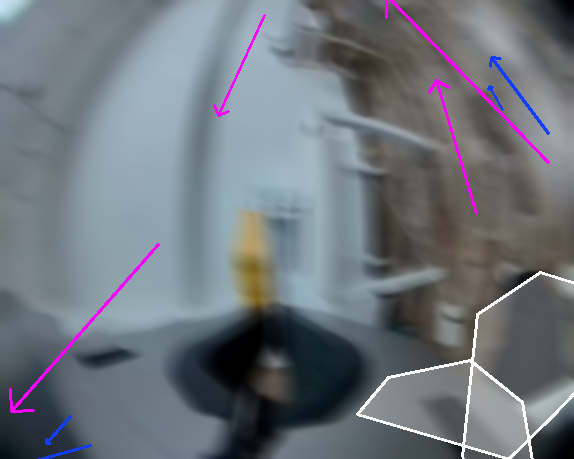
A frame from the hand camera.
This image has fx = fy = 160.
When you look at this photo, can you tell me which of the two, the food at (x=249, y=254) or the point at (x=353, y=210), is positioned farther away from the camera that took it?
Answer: the point at (x=353, y=210)
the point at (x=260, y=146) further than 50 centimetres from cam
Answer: yep
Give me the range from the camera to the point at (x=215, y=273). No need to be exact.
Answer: approximately 103 centimetres
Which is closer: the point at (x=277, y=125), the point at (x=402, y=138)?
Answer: the point at (x=402, y=138)
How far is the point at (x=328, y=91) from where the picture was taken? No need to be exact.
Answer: approximately 119 centimetres
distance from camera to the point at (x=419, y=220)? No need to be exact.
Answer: approximately 86 centimetres
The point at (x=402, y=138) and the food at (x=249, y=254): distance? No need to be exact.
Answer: approximately 99 centimetres
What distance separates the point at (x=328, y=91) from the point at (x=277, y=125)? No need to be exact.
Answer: approximately 69 centimetres
